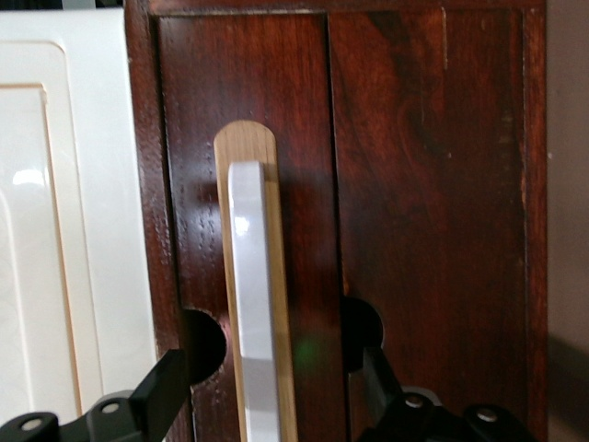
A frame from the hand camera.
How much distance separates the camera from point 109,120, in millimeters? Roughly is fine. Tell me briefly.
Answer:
The distance between the lens and point 109,120 is 164 mm.
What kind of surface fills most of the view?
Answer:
Dark reddish-brown wood panels
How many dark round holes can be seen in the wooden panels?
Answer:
Two
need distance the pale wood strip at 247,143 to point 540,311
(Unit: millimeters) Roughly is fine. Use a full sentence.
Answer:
Between the pale wood strip at 247,143 and point 540,311, the distance is 173 mm.
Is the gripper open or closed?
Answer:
The gripper is open, with its two fingers spread apart.
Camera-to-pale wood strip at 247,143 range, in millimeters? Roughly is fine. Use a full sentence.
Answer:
The z-distance from the camera to the pale wood strip at 247,143 is 165 mm.
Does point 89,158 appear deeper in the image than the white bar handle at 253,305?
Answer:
Yes.
